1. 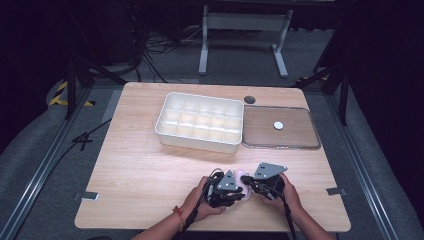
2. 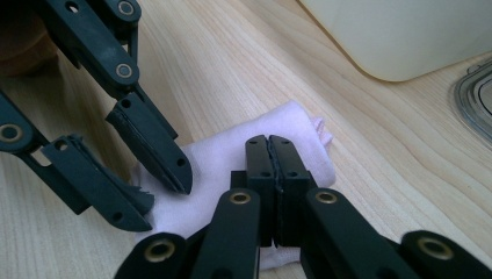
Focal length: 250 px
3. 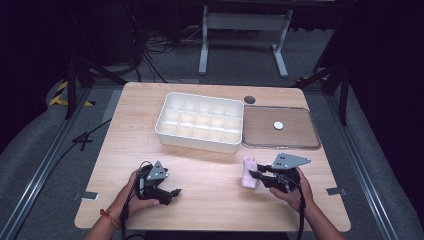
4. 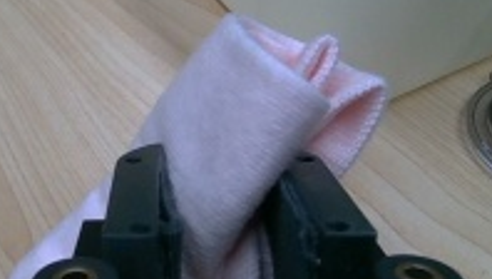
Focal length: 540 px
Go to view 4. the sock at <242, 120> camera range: 9.3 cm
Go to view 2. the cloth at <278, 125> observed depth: 10.6 cm
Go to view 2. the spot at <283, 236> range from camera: 6.8 cm
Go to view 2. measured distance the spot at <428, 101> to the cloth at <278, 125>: 12.0 cm
